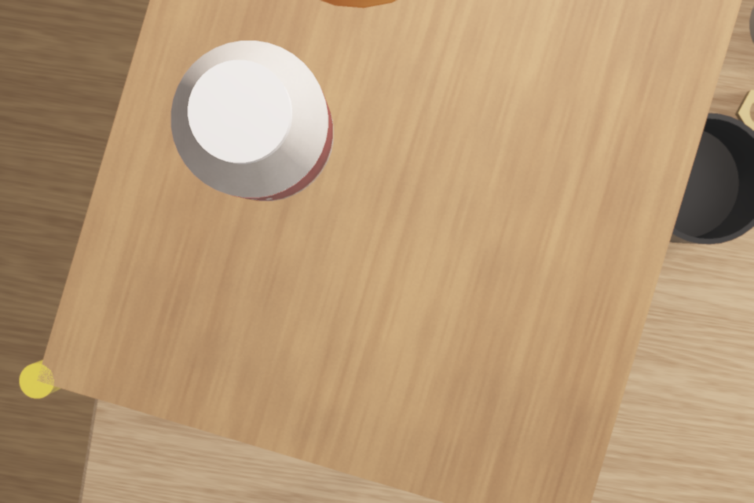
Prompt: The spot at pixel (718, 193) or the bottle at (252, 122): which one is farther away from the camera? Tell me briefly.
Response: It's the spot at pixel (718, 193).

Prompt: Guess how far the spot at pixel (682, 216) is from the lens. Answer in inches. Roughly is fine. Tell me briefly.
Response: Close to 50 inches.

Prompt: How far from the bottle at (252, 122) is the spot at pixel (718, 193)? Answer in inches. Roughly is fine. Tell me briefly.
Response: They're about 26 inches apart.

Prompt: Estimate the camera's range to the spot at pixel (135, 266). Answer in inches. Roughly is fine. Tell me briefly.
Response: Close to 31 inches.

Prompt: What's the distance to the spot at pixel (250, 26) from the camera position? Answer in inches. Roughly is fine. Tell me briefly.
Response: It's 31 inches away.

